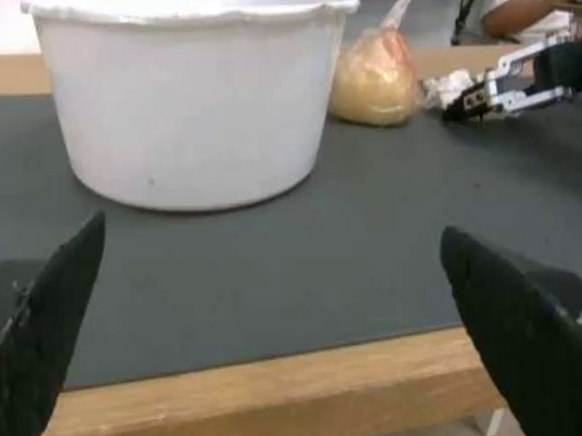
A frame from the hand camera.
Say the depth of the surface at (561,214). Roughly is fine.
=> ~0.33 meters.
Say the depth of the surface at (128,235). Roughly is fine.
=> ~0.25 meters.
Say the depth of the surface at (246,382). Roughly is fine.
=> ~0.17 meters.
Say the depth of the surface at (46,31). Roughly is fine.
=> ~0.24 meters.
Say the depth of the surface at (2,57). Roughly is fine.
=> ~0.64 meters.
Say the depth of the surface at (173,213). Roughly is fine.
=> ~0.28 meters.
